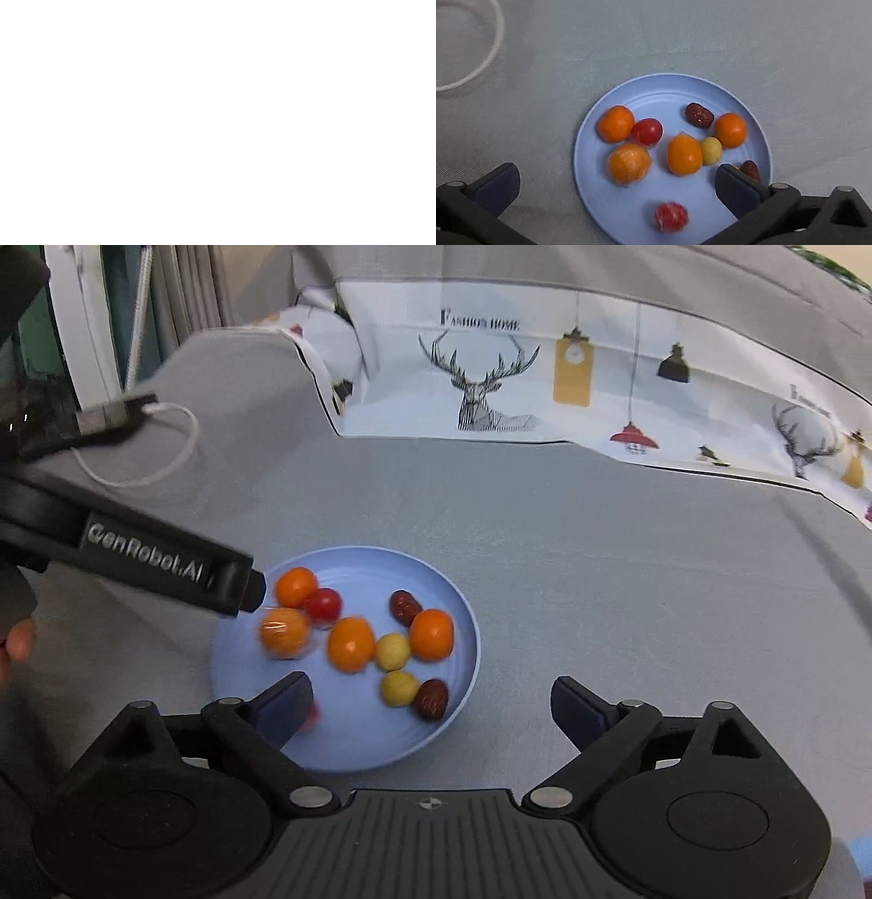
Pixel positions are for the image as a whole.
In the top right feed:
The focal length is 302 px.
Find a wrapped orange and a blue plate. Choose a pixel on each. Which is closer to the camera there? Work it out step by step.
Wrapped orange: pixel (629, 162), depth ≈ 26.3 cm
Blue plate: pixel (754, 123), depth ≈ 29.8 cm
Depths: 26.3 < 29.8
Closer to the camera: wrapped orange
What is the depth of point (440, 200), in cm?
7.9
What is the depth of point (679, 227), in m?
0.242
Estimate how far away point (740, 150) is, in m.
0.296
